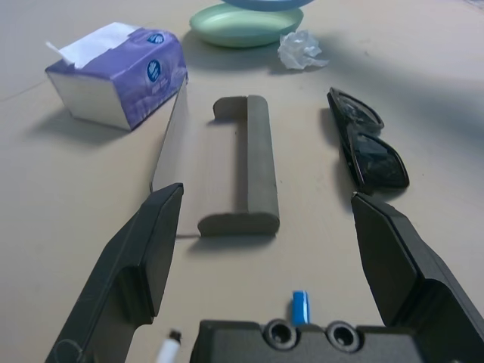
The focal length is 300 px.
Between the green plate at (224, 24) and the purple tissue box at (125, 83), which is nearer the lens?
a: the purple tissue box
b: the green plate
a

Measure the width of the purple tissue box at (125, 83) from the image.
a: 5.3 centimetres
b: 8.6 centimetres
b

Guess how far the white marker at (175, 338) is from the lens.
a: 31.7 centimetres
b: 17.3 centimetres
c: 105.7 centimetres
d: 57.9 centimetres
b

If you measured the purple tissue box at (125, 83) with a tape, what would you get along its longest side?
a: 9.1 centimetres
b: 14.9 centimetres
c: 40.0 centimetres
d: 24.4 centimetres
b

